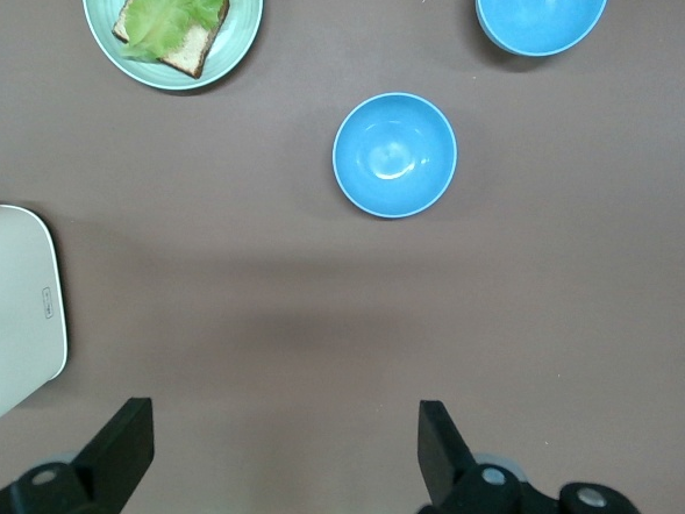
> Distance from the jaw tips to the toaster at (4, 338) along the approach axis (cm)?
About 28.8 cm along the axis.
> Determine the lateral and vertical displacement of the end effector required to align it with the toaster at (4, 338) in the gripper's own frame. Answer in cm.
You'd move 31.0 cm left and 6.5 cm down.
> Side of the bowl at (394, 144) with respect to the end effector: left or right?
Right, that's it.
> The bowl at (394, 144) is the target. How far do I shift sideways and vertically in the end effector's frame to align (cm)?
You'd move 10.0 cm right and 14.1 cm up.
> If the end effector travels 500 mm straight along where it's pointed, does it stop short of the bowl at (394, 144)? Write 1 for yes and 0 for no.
0
